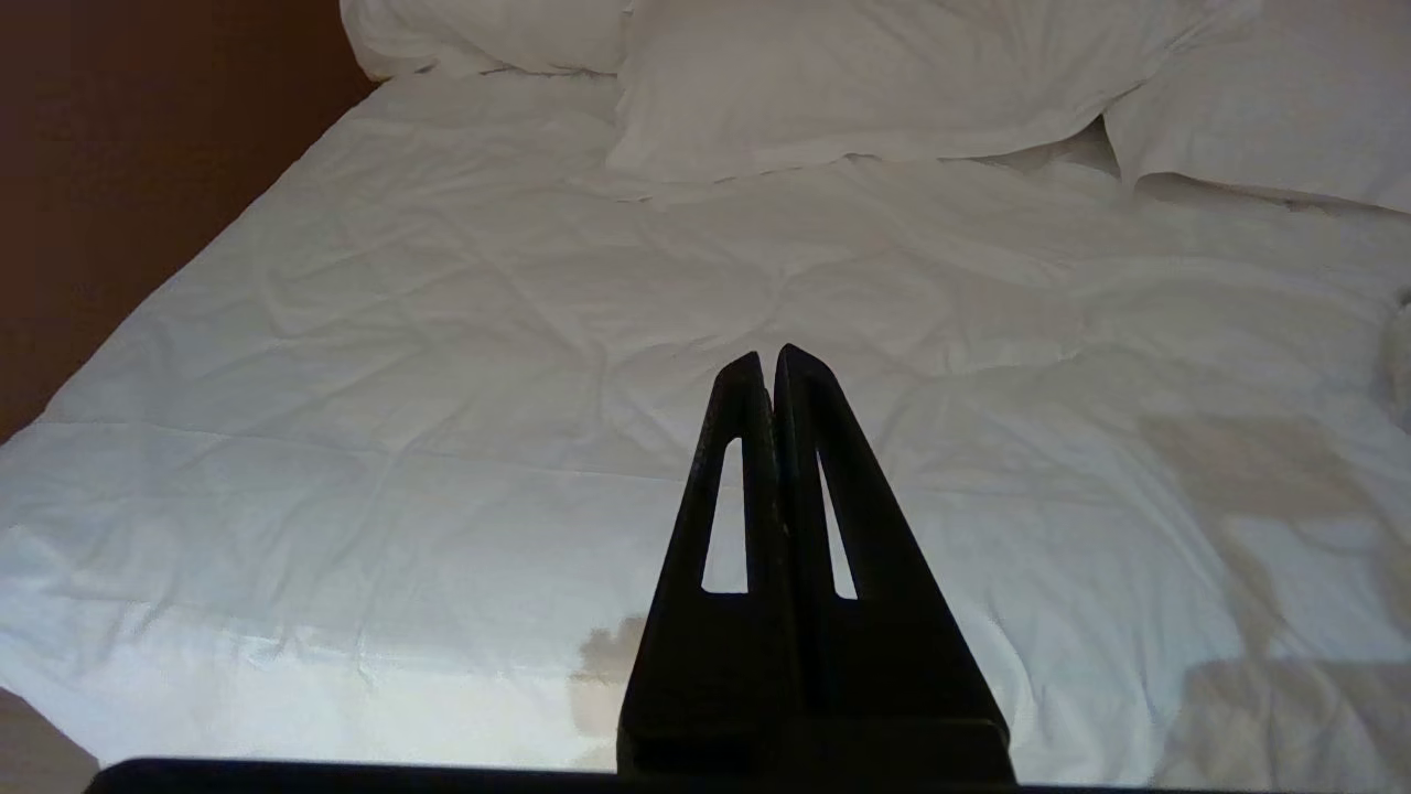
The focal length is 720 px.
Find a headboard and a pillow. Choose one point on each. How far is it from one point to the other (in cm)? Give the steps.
Headboard: at (173, 95), depth ≈ 161.1 cm
Pillow: at (772, 84), depth ≈ 87.1 cm
Difference in the image plane ≈ 132.2 cm
Depth difference = 161.1 − 87.1 = 74.0 cm
Straight-line distance = √(difference in the image plane² + depth difference²) = √(132.2² + 74.0²) = 151.5 cm
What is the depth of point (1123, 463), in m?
0.549
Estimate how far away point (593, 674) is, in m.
0.461
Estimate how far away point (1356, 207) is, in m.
0.794
